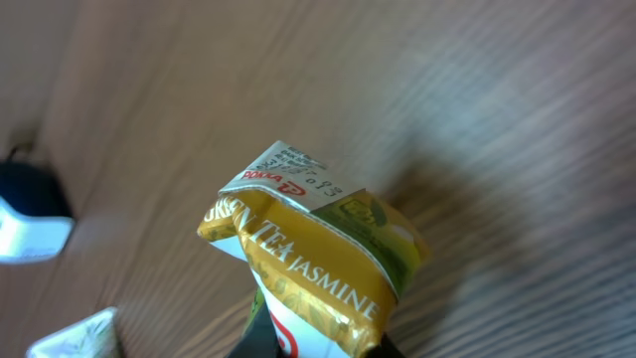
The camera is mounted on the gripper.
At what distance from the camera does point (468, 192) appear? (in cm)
15.4
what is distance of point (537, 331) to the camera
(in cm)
14.2
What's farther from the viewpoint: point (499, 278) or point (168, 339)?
point (168, 339)
